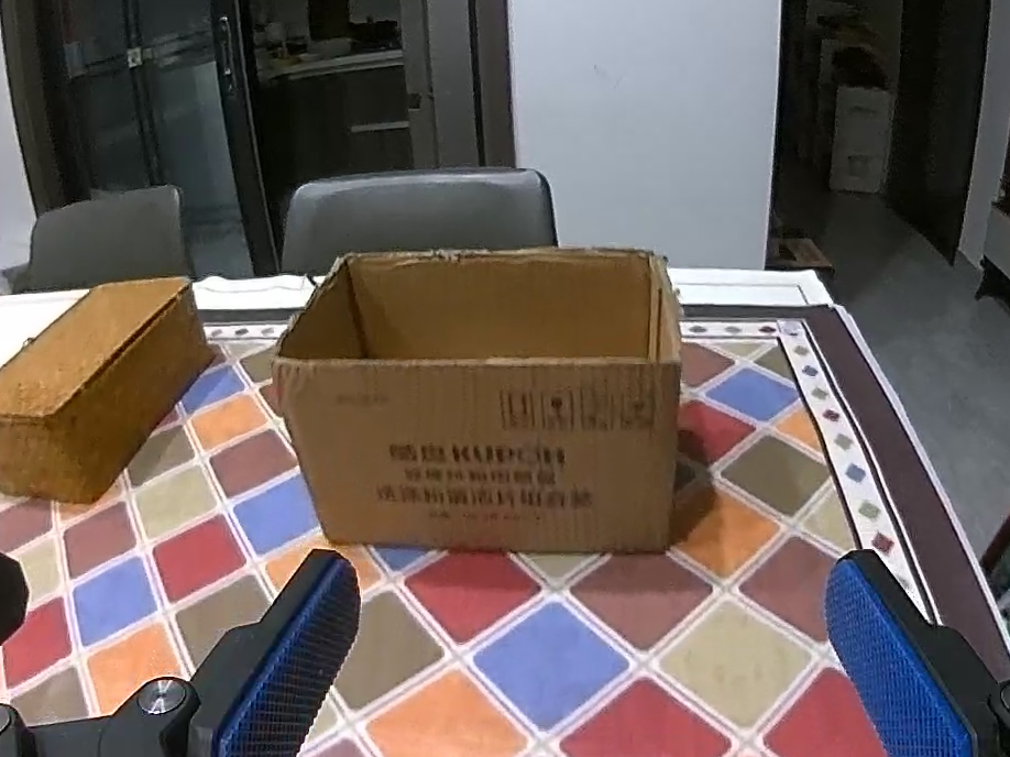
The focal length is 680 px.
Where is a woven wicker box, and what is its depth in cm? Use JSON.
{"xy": [84, 394], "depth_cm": 44.0}
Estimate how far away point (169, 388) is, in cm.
56.6
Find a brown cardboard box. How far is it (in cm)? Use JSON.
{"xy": [462, 398], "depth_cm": 35.4}
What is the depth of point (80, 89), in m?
1.47
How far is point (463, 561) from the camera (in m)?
0.42
